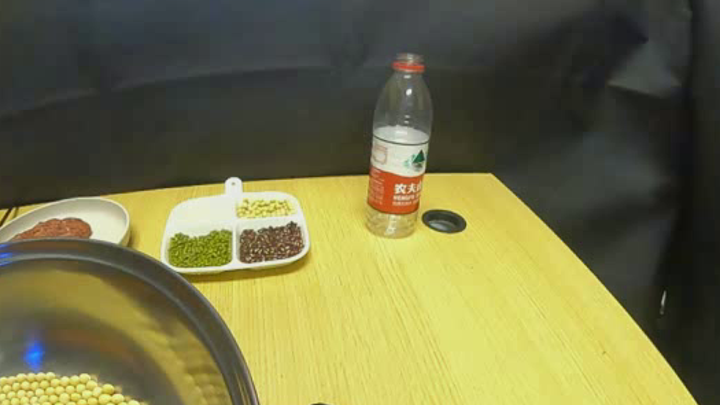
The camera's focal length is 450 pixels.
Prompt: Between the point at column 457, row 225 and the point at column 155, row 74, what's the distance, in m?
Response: About 0.445 metres.

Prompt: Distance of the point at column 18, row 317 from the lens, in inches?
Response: About 7.4 inches.

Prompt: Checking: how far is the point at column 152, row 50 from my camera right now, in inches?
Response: About 19.9 inches.

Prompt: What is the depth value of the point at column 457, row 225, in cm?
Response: About 53.3 centimetres.

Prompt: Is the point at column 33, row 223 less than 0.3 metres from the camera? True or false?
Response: False.

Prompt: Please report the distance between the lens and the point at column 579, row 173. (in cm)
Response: About 68.6 centimetres.

